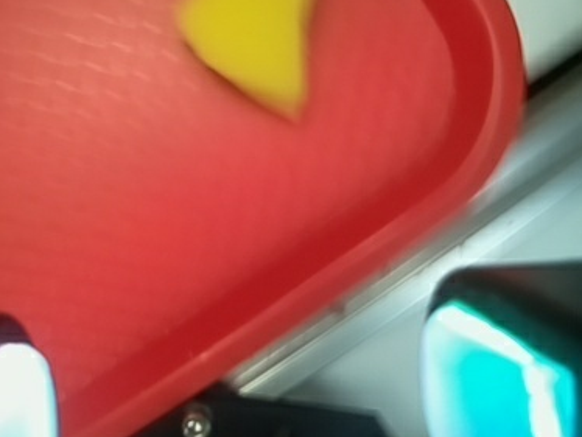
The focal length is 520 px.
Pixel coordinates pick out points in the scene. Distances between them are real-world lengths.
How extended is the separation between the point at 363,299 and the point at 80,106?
0.394 feet

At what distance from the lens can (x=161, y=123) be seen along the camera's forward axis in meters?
0.17

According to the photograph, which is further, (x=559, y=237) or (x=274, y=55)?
(x=559, y=237)

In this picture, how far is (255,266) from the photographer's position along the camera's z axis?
18.4 centimetres

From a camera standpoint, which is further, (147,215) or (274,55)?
(147,215)

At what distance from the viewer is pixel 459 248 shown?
191 mm

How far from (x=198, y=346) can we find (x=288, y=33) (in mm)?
105

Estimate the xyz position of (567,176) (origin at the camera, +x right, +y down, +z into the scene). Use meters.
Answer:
(0.100, -0.015, 0.191)

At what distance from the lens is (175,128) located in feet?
0.56

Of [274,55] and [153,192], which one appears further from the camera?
[153,192]

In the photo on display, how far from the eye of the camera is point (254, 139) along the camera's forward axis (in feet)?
0.58

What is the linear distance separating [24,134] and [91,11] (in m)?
0.05

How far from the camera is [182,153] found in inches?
6.83

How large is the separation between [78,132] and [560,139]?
0.557 feet

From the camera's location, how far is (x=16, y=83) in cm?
16.2

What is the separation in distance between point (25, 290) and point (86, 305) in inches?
0.86

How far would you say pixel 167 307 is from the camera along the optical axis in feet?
0.59

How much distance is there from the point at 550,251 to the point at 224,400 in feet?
0.43

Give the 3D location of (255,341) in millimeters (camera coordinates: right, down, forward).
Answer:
(-11, 40, 172)

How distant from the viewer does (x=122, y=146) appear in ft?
0.56

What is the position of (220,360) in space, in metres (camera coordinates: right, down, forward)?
(-0.023, 0.047, 0.172)
